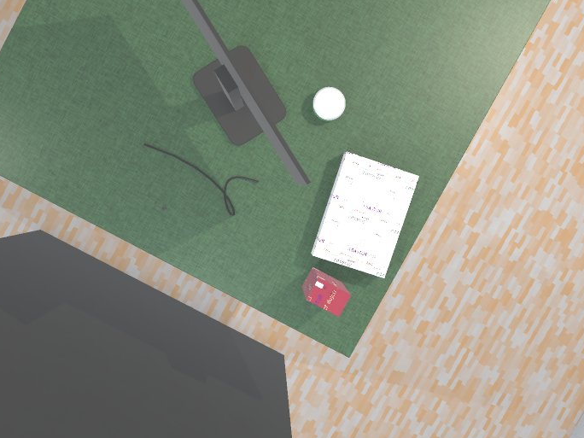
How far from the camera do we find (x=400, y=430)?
2404mm

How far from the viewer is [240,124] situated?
1359 millimetres

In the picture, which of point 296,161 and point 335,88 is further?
point 335,88

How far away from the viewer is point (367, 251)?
1.356 m

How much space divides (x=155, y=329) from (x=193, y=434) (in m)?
0.602

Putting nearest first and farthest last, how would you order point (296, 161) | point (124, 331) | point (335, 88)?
point (296, 161), point (335, 88), point (124, 331)

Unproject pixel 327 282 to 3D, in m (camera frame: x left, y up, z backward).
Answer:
(-0.086, -0.154, -1.249)

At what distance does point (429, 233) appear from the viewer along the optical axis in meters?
2.343

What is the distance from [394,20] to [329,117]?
0.315 meters

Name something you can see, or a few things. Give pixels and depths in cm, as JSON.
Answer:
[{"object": "can", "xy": [329, 103], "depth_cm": 134.2}, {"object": "box", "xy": [325, 292], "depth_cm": 124.7}]

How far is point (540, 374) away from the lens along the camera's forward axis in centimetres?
241.7

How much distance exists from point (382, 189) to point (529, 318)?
4.842ft

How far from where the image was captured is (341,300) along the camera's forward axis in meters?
1.250

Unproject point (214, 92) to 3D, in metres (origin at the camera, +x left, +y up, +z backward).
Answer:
(0.201, 0.329, -1.351)

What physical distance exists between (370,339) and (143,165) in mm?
1435

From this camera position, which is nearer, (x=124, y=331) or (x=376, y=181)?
(x=376, y=181)

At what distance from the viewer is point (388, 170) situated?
52.88 inches

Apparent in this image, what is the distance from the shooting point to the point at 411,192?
1.350 meters
